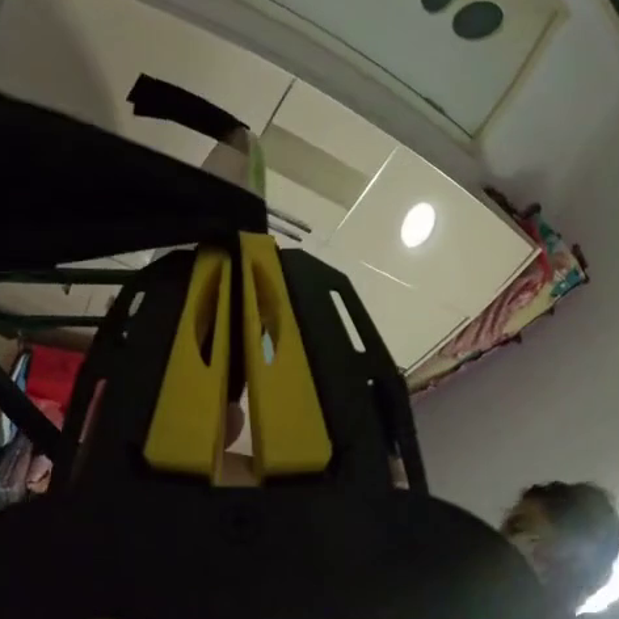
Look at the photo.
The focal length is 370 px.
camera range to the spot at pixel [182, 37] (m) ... 1.0
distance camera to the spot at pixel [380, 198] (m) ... 1.6
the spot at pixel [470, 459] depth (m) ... 2.7
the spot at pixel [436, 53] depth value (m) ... 1.7
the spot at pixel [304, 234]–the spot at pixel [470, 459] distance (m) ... 2.3
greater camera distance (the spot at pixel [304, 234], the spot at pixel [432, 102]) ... spot at pixel [432, 102]
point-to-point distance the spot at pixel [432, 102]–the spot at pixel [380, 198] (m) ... 0.9
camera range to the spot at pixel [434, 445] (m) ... 3.0
